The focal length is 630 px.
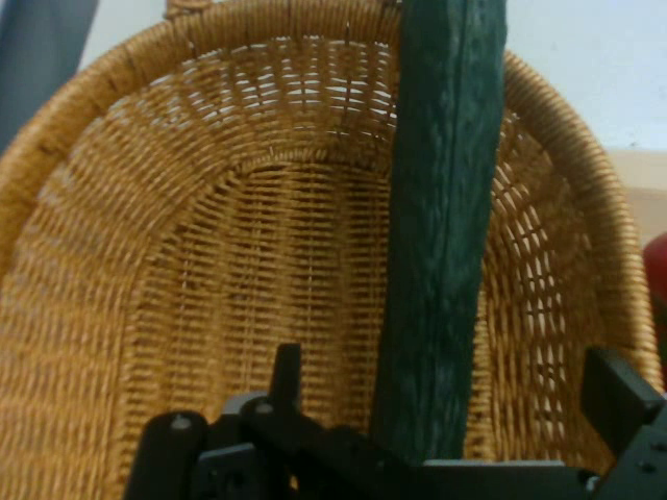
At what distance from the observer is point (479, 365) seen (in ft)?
0.92

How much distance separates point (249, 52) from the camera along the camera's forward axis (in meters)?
0.29

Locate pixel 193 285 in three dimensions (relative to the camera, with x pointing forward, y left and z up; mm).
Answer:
(303, 68, -18)

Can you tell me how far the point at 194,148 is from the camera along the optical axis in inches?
12.14

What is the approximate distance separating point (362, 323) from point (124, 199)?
125 mm

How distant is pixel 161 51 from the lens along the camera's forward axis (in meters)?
0.28

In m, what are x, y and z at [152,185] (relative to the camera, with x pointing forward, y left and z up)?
(0.303, 0.087, 0.030)

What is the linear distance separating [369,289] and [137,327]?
110 mm

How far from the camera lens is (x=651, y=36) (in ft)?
1.16

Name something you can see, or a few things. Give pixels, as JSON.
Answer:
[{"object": "cucumber", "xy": [448, 156]}]

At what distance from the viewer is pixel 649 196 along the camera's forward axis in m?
0.32

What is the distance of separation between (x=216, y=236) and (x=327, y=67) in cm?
9.8

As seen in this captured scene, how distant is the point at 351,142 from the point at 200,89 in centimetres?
7.6

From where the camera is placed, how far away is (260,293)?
0.30m

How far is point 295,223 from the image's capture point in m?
0.31
